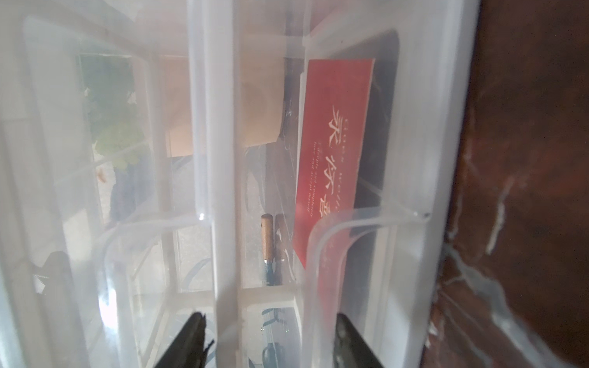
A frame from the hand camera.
I need the depth offset of pixel (408, 230) relative to pixel (532, 92), please. [centimetres] 3.8 cm
Please compare pixel (438, 172) and pixel (207, 184) and say which is nearer to the camera. Pixel (207, 184)
How far away from the viewer does pixel (505, 307) sit? [centimetres] 7.5 cm
